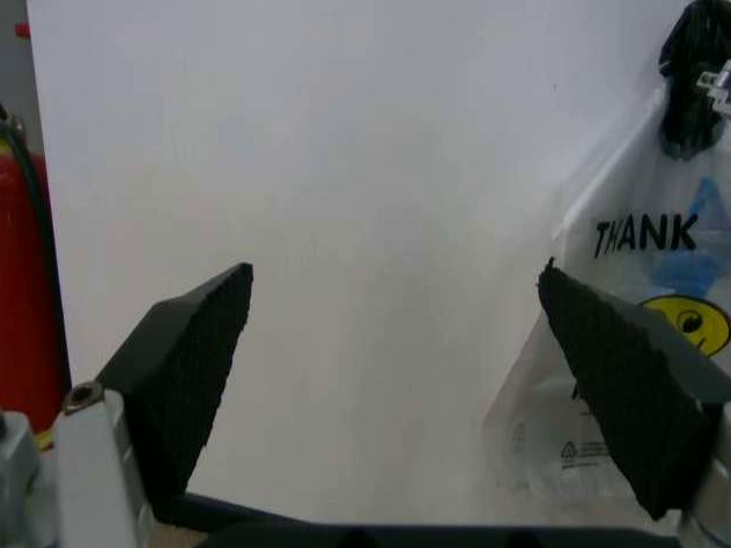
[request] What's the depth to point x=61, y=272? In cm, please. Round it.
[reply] 54
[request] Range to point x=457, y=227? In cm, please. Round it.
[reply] 46
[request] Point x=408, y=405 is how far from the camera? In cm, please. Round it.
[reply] 51
